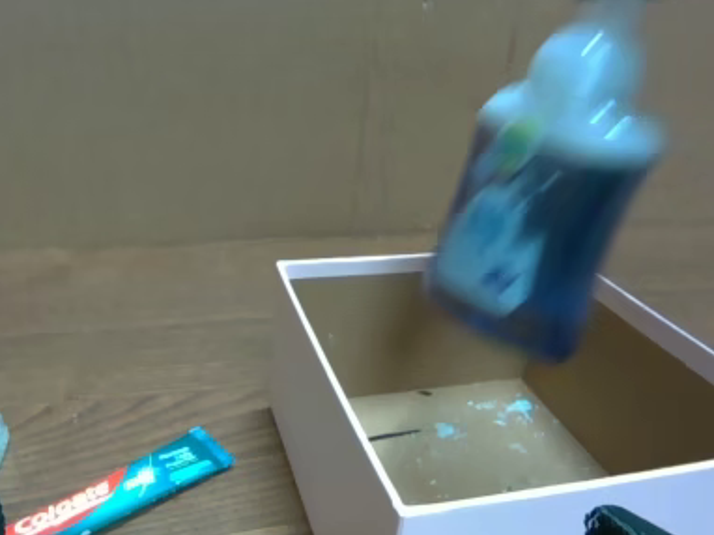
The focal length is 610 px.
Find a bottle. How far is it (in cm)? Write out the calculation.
Location: (569, 144)
Endpoints: (479, 118), (636, 187)
Span in the image = √((636 - 479)² + (187 - 118)²) = 171 px
Real span ≈ 6.8 cm
Distance = focal length × real span / span in the image = 610 × 6.8 / 171 = 24.3 cm
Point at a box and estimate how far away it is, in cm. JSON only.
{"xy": [518, 442], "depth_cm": 37.4}
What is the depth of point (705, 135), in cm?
68.4
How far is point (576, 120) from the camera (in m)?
0.231
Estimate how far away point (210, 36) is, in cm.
52.4
